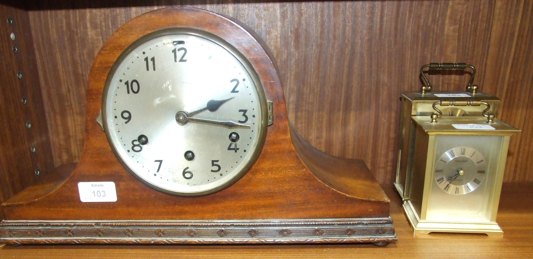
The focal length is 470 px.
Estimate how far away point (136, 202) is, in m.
0.480
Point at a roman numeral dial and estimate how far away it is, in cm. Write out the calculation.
Location: (460, 170)
Edge pixels: (434, 178), (486, 162)
Size in the image = sqrt((486 - 434)^2 + (178 - 162)^2) = 54 px
Real size ≈ 5.7 cm
Depth = focal length * real size / size in the image = 470 * 5.7 / 54 = 49.6 cm
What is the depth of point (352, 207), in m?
0.472
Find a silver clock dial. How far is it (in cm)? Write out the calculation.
Location: (184, 112)
Edge pixels: (129, 48), (240, 176)
Size in the image = sqrt((240 - 129)^2 + (176 - 48)^2) = 169 px
Real size ≈ 16.2 cm
Depth = focal length * real size / size in the image = 470 * 16.2 / 169 = 45.1 cm
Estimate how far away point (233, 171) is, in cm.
46.5
